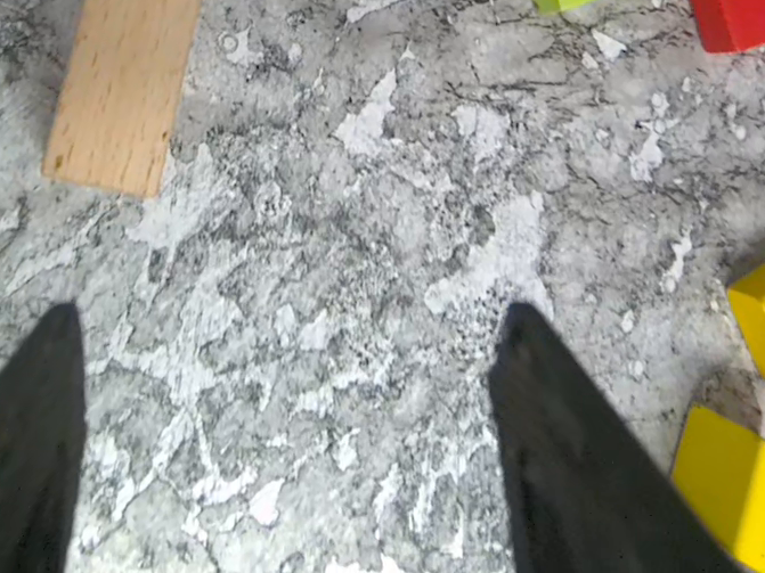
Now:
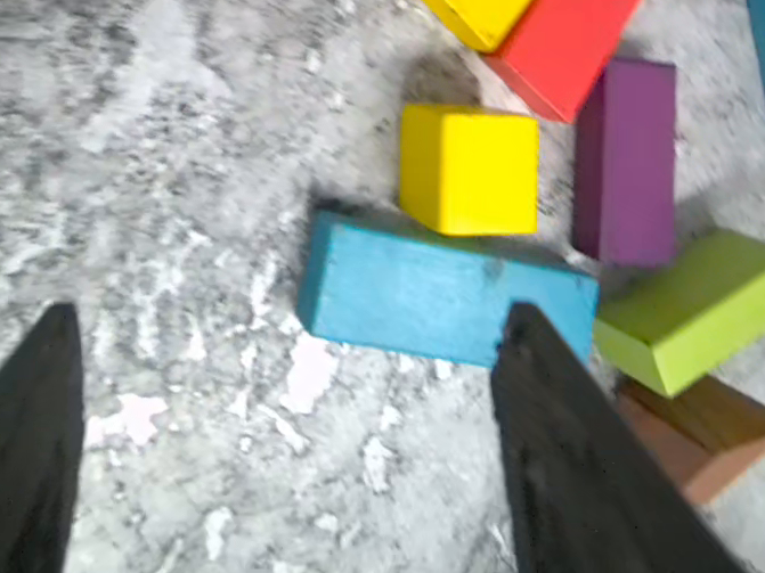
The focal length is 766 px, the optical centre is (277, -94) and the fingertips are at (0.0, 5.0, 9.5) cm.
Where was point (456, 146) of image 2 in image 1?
out of view
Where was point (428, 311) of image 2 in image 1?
out of view
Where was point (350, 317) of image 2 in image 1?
out of view
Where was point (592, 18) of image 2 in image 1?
out of view
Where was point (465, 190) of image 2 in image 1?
[764, 527]
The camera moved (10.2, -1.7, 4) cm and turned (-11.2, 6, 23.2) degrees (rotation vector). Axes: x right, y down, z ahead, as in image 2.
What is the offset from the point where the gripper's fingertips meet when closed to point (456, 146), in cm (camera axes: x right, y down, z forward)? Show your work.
Same point in image 1: out of view, so can't triangulate
Estimated depth ≈ 20.4 cm
Right of the camera ≈ 4.8 cm
Down from the camera ≈ 6.0 cm
From the fingertips = (right, down, depth) - fingertips = (4.8, 6.0, 20.4) - (0.0, 5.0, 9.5) = (4.8, 1.0, 10.9) cm
Between the fingers? no
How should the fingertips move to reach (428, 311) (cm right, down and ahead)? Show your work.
Same point in image 1: out of view, so can't triangulate
Estimated depth ≈ 21.2 cm
Right of the camera ≈ 4.2 cm
Down from the camera ≈ 10.5 cm
From the fingertips = (right, down, depth) - fingertips = (4.2, 10.5, 21.2) - (0.0, 5.0, 9.5) = (4.2, 5.5, 11.7) cm
Between the fingers? no
